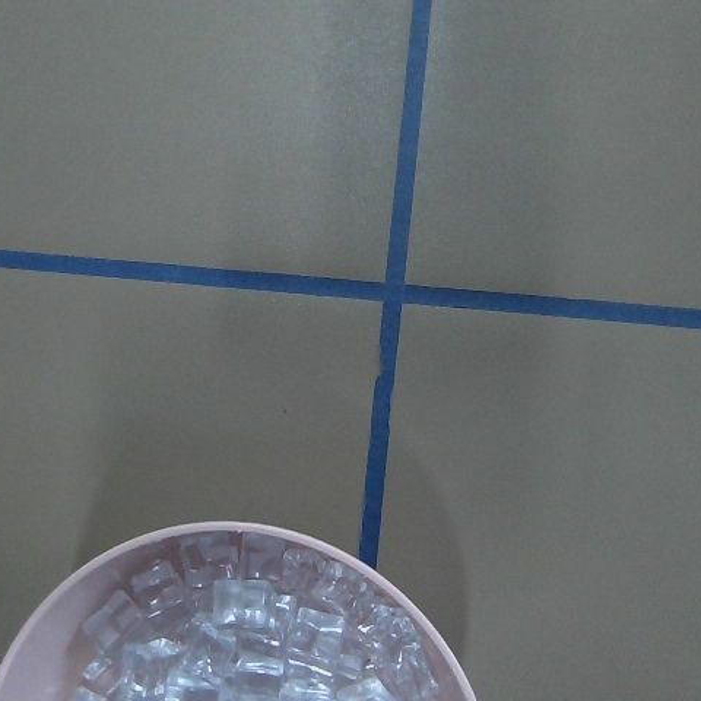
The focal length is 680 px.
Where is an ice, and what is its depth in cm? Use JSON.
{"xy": [243, 599], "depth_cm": 28.7}
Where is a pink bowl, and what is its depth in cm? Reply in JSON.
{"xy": [44, 660], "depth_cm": 29.1}
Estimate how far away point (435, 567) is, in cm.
35.0
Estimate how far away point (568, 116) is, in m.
0.36
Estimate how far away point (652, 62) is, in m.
0.36
